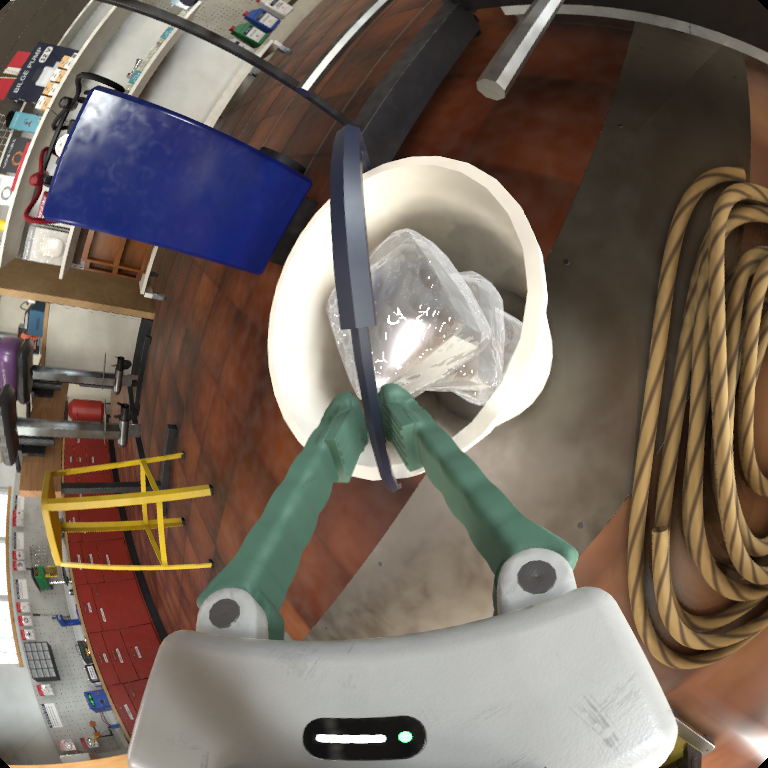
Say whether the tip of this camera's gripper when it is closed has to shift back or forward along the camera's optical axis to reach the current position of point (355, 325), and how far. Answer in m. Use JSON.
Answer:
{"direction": "back", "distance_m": 0.054}

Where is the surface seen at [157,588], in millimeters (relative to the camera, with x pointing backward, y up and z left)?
(-1935, -1792, 1985)

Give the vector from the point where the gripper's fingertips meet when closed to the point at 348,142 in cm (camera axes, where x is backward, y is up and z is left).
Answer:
(4.7, 13.6, 1.1)

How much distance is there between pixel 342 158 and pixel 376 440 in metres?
0.134

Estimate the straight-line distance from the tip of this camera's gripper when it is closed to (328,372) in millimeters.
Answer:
207

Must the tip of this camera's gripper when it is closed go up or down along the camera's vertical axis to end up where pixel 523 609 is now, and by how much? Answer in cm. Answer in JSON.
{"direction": "down", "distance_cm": 2.6}

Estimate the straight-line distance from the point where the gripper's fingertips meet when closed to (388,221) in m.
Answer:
0.247

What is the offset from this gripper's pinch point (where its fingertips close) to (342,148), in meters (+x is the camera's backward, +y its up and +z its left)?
(0.050, 0.130, 0.014)

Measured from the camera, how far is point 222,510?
3.160ft

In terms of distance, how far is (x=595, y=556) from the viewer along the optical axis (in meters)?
0.329

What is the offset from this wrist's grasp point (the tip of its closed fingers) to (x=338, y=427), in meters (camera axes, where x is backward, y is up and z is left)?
(0.033, -0.003, 0.014)

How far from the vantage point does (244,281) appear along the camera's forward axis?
963 millimetres

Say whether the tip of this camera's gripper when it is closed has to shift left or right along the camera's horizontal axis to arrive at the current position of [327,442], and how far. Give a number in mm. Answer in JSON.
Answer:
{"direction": "left", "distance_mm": 18}

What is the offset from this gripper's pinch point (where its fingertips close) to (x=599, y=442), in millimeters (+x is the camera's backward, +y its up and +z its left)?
(-173, -59, -285)

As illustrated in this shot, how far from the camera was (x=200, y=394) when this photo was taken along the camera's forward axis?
3.691ft

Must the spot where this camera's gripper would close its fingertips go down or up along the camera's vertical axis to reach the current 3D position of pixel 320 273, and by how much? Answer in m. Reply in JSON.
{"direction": "up", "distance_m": 0.144}

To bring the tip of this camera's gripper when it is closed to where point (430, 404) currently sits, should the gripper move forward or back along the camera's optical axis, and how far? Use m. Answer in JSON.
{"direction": "forward", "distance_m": 0.301}

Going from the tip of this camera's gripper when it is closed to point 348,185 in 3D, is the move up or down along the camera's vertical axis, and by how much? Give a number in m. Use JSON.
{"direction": "up", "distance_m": 0.101}
